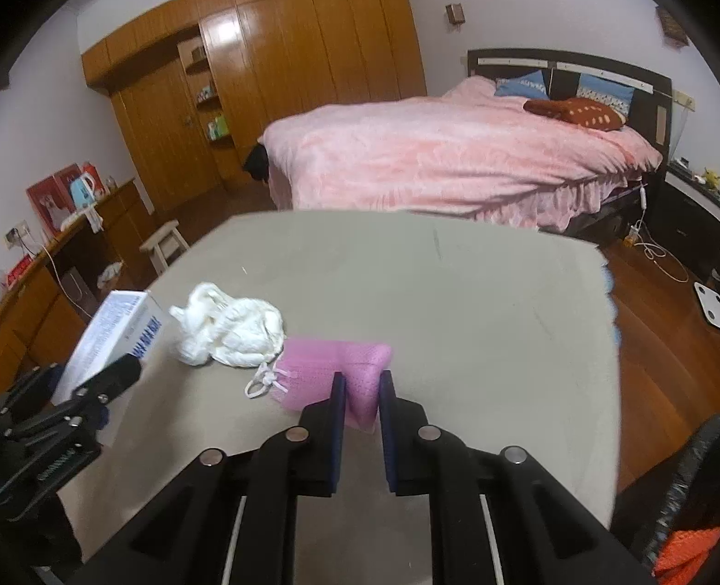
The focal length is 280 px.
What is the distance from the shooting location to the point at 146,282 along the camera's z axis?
1476 millimetres

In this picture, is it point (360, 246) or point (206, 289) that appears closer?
point (206, 289)

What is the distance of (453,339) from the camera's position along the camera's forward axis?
0.191 meters

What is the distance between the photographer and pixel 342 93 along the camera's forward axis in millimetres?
2535

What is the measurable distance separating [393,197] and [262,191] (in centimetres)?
227.3

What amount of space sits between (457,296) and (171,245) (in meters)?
1.902

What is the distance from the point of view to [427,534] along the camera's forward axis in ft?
0.330

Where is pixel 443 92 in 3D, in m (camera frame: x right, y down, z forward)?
(0.953, -2.344, 2.578)

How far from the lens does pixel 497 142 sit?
1.857 ft

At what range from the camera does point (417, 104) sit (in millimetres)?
1443

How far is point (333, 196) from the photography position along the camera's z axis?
1.576 ft

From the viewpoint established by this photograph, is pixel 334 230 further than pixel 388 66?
No

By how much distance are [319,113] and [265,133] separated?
1.134 feet

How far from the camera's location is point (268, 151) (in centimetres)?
102.3

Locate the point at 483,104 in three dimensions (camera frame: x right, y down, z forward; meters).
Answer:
(0.755, -1.180, 1.345)

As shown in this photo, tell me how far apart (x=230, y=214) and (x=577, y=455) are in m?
2.467

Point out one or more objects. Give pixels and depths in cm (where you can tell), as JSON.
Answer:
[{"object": "bed", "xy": [453, 151], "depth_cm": 53.9}, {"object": "box", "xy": [115, 337]}, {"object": "pink bag", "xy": [336, 367]}, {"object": "worktop", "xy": [476, 316], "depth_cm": 20.2}, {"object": "tissue", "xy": [228, 332], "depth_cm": 19.3}]

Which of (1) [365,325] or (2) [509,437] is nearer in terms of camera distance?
(2) [509,437]
